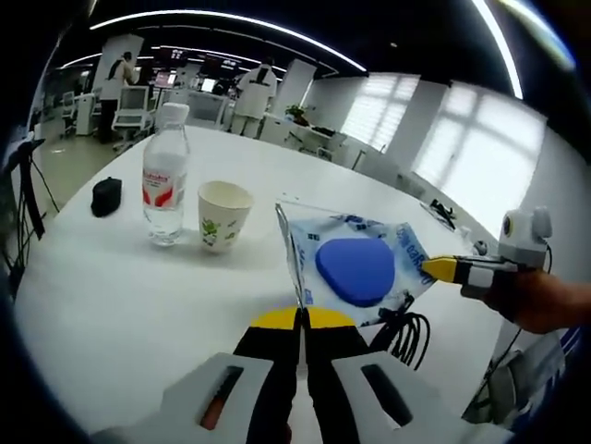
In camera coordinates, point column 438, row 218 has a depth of 1.226 m.
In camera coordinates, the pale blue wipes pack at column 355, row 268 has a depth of 0.192 m.
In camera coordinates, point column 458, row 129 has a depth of 1.880 m.
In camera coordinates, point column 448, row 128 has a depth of 2.036 m.
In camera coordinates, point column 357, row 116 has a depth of 4.047 m.
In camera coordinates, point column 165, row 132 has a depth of 0.151 m.
